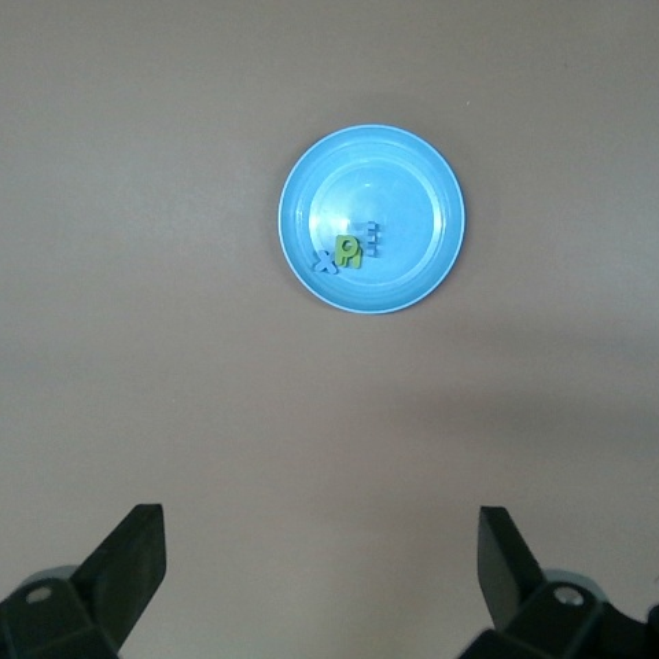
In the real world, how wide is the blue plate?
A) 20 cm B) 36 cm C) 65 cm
A
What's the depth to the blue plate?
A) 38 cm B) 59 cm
B
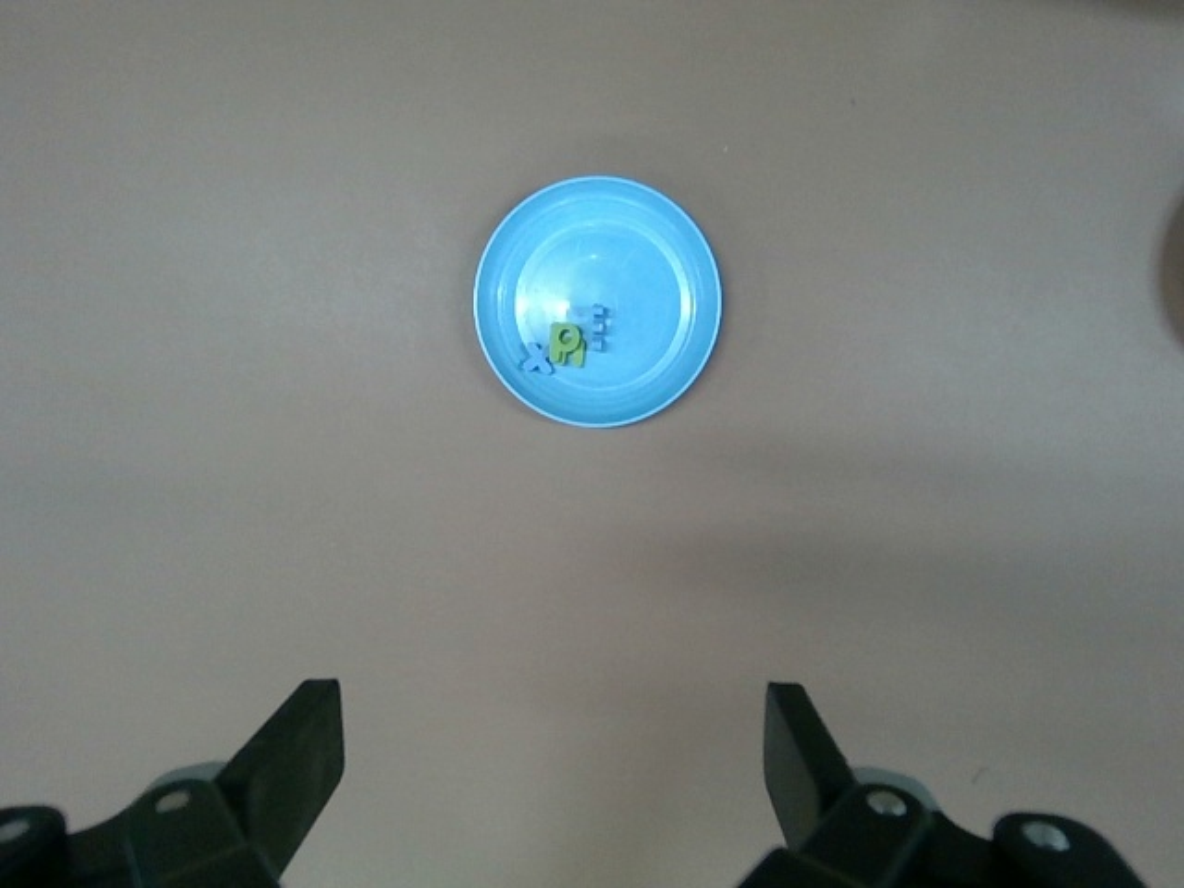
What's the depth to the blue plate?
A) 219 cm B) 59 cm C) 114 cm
B
